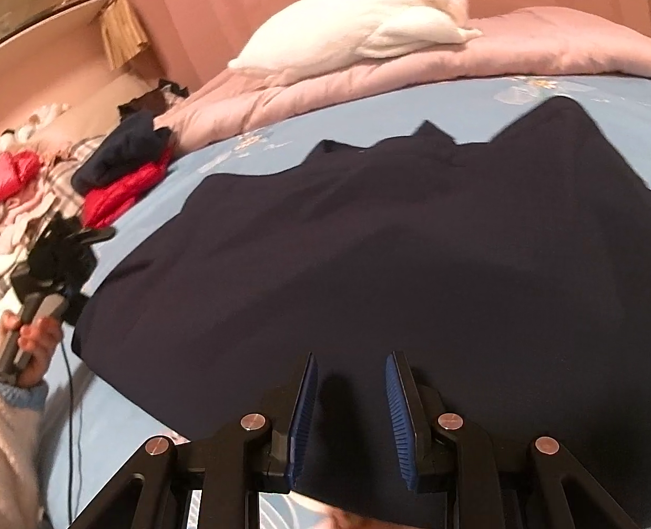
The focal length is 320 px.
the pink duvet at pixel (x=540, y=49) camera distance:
37 cm
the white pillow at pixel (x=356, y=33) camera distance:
47 cm
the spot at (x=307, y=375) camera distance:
10 cm
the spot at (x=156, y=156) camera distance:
61 cm
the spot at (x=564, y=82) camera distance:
36 cm
